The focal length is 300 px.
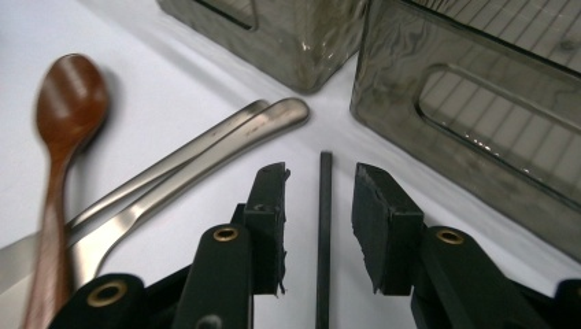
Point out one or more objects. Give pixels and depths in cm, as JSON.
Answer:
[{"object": "chopstick", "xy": [324, 206], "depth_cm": 14.7}]

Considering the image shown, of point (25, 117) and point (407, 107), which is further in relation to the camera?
point (25, 117)

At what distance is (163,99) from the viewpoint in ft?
0.615

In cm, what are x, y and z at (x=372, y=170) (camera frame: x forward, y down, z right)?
(9.2, 0.2, 2.5)

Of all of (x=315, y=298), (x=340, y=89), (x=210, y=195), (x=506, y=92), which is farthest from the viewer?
(x=340, y=89)

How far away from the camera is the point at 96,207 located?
0.151m

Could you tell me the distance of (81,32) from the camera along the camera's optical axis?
0.736 ft

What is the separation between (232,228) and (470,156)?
0.109m

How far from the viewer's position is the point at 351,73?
187mm

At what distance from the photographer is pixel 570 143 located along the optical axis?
0.096m

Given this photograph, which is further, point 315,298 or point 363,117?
point 363,117

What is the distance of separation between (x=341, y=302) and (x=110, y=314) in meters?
0.102

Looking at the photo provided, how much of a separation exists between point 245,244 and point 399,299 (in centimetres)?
9.4

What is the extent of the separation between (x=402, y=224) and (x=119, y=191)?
14.4cm

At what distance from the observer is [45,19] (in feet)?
0.769

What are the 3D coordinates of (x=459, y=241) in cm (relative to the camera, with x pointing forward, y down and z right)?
(6.6, 1.7, 3.8)

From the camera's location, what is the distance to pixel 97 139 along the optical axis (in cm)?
17.7

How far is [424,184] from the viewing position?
0.493ft
